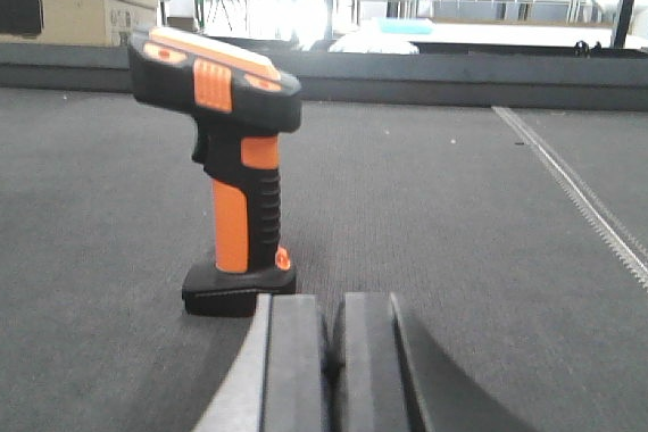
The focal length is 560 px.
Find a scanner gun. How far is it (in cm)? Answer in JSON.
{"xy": [231, 165], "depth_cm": 35.0}
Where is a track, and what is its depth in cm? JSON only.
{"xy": [600, 216], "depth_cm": 55.7}
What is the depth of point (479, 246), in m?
0.492
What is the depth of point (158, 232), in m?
0.506
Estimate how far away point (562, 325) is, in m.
0.385
